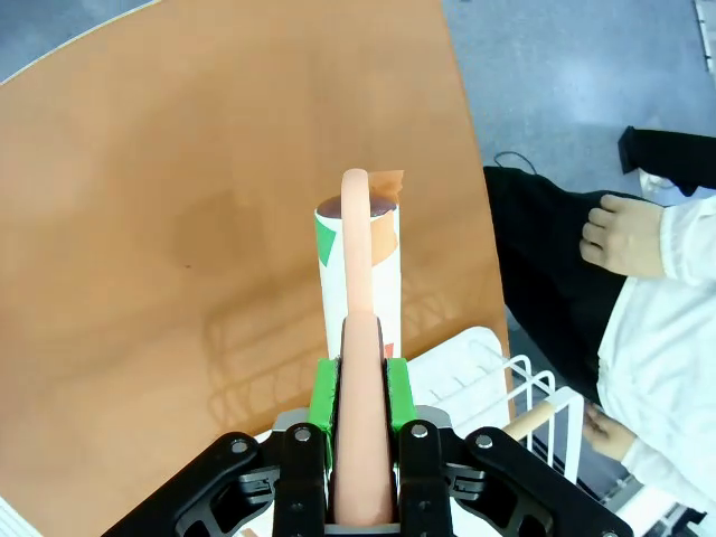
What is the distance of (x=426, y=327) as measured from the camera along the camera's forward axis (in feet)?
1.185

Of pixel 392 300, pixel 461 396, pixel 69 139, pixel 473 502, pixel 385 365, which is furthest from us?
pixel 461 396

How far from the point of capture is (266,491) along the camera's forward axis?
0.314 feet

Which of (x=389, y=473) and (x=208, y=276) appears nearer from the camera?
(x=389, y=473)

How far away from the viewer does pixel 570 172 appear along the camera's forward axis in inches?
53.02

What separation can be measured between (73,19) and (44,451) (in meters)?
0.999

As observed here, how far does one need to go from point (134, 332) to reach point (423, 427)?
10.01 inches

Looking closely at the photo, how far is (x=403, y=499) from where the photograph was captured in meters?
0.078

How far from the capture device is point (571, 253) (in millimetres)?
565

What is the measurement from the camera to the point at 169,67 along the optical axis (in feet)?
0.746

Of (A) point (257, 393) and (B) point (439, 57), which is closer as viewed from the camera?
(B) point (439, 57)

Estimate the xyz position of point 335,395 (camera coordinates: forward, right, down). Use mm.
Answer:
(124, -7, 38)

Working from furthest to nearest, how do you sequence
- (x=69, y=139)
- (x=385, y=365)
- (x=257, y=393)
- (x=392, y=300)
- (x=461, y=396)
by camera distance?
1. (x=461, y=396)
2. (x=257, y=393)
3. (x=69, y=139)
4. (x=392, y=300)
5. (x=385, y=365)

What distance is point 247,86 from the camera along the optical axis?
250 mm

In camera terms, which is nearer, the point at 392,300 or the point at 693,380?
the point at 392,300

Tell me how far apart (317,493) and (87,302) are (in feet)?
0.849

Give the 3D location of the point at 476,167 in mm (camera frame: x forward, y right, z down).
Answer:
(327, 101, -91)

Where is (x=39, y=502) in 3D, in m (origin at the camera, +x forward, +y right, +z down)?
(0.282, -0.334, 0.240)

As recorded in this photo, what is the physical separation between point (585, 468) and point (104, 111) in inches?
109.79

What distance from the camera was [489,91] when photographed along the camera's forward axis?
113.8cm

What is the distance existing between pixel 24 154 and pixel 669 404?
2.238 ft

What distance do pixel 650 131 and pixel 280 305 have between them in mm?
1741

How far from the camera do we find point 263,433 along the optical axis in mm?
328
